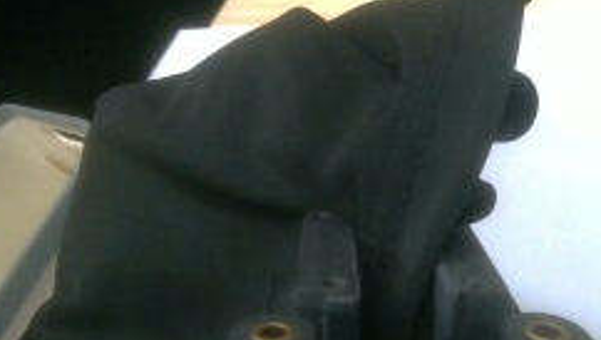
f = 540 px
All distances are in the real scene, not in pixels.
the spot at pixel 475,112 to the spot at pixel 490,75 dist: 0.3 inches.
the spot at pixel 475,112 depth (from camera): 3.3 inches.
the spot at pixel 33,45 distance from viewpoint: 44.8 inches.
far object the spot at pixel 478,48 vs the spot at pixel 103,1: The spot at pixel 103,1.
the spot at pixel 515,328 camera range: 2.6 inches.
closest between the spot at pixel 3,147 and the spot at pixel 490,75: The spot at pixel 490,75.
